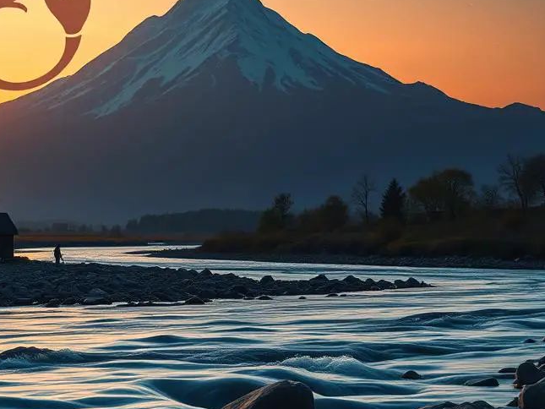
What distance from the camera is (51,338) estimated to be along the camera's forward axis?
20.9m

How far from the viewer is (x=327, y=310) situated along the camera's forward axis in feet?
102

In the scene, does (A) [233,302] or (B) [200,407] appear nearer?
(B) [200,407]

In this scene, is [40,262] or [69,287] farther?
[40,262]

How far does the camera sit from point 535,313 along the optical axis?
2992 cm

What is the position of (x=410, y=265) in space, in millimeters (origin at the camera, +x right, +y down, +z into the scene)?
(11004, 4911, 79822)

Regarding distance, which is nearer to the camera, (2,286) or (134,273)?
(2,286)

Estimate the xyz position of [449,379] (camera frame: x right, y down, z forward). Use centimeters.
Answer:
(279, 275, 1573)

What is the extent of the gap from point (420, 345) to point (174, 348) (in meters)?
5.23

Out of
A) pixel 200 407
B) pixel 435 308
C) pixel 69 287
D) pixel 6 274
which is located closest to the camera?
pixel 200 407

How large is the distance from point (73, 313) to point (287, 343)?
33.1ft

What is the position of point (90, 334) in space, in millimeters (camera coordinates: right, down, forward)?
(-4100, 2931, 22147)

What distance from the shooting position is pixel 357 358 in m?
18.6

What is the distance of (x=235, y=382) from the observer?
13672 millimetres

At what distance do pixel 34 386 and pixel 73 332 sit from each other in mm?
9156

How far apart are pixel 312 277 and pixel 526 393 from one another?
138 ft

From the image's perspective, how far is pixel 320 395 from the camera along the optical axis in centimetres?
1372

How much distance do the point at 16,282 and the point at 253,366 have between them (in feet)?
84.1

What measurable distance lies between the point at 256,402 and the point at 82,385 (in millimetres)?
3623

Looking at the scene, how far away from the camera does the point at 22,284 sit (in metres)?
39.0

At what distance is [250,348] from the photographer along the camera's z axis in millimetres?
19034

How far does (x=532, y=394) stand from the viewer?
1167cm

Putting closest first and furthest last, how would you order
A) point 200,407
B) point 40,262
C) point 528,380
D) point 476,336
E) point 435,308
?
point 200,407
point 528,380
point 476,336
point 435,308
point 40,262
